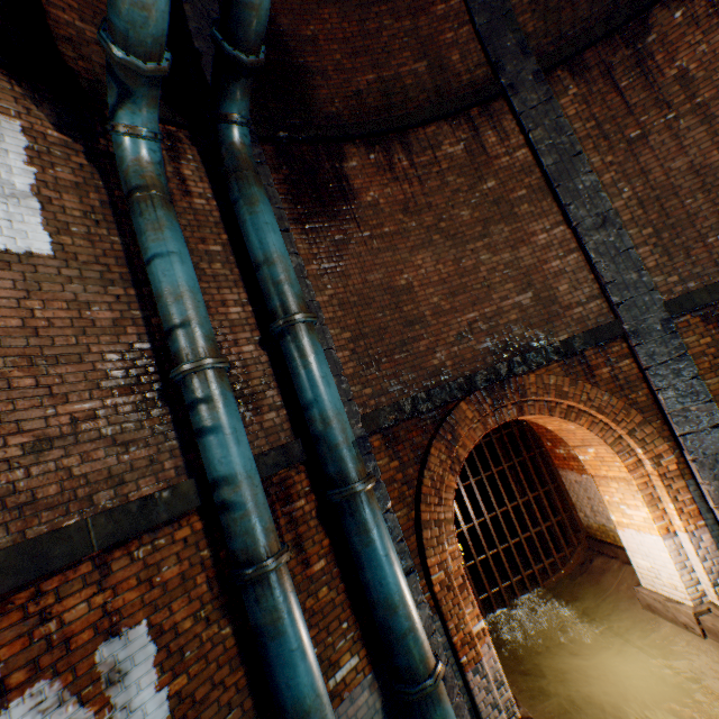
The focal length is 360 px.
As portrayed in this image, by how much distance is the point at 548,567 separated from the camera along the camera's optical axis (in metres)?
8.41

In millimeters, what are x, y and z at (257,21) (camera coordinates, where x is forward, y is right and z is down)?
(3963, -1121, -3721)

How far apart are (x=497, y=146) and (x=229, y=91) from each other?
4833 mm

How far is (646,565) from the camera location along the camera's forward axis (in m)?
6.18

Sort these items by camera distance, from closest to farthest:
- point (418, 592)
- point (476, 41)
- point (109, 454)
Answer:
point (109, 454) < point (418, 592) < point (476, 41)

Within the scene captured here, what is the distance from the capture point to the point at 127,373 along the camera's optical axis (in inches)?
142

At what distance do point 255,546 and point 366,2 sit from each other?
9.32 m

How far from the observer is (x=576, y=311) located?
20.6ft

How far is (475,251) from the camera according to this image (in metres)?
6.49

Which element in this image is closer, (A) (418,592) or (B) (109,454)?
(B) (109,454)

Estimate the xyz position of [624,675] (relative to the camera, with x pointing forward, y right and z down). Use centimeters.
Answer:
(555, 409, 489)

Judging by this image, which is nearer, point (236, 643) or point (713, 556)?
point (236, 643)

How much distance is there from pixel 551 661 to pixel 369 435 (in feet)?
17.7

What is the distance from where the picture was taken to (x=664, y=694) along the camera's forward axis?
507 cm

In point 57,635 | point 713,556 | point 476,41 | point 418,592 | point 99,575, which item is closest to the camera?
point 57,635

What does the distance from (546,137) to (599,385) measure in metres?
4.51

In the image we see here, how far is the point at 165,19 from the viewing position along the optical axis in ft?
10.5

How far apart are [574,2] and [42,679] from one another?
11.4 meters

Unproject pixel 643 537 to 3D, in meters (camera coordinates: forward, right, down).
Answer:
(6.07, 4.79, 3.01)

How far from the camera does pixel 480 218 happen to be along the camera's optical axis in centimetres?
659

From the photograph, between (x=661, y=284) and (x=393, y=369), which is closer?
(x=393, y=369)

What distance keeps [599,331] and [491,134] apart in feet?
13.7

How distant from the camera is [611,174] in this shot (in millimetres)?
6348
